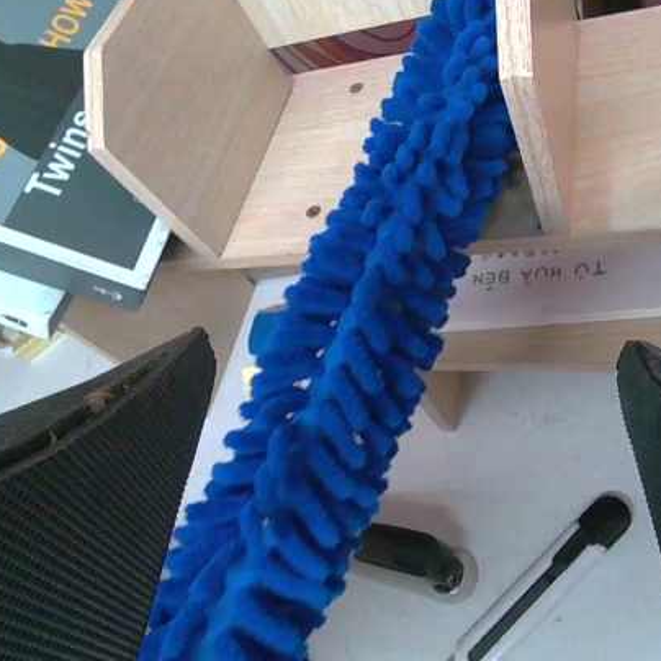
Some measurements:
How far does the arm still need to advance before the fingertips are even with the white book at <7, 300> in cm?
11.5 centimetres
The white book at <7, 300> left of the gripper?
yes
